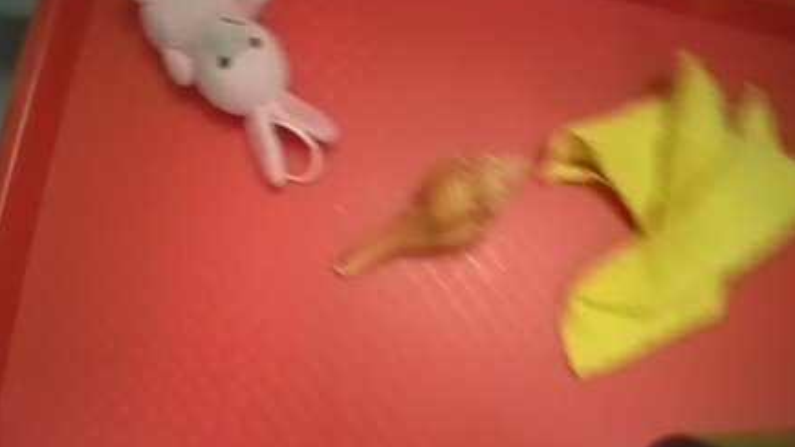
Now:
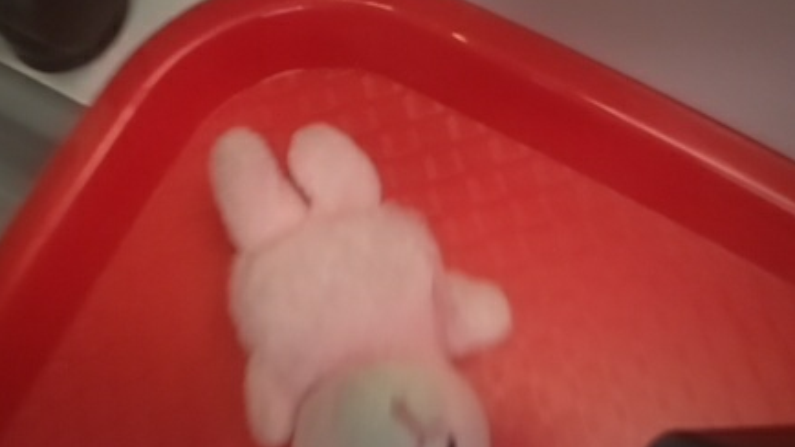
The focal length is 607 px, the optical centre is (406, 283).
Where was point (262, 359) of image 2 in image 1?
[170, 45]
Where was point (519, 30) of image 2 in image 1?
out of view
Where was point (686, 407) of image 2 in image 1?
[386, 30]
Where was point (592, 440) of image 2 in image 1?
[346, 58]
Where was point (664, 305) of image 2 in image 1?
out of view
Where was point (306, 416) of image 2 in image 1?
[197, 55]
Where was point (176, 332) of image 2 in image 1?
[126, 75]
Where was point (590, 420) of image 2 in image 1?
[342, 49]
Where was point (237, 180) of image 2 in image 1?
out of view
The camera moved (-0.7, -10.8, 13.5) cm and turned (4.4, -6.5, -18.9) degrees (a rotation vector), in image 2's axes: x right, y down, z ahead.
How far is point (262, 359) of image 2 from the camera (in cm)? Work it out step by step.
Same point in image 1: (170, 45)
Lens distortion: small
Without the rotation = (170, 45) rotated by (-4.4, 6.5, 18.9) degrees = (327, 54)
Disparity in y = 54 - 359 = -305 px
Pixels from centre = 54 - 283 = -229 px
Depth = (focal length × move down - pixels from centre × move ahead) / disparity = (607 × (-10.8) - (-229) × 13.5) / (-305) = (-6555.6 - (-3091.5)) / (-305) = -3464.1 / (-305) = 11.4 cm
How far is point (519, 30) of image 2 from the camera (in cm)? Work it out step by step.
Same point in image 1: out of view, so can't triangulate
Depth by eye ≈ 14.0 cm
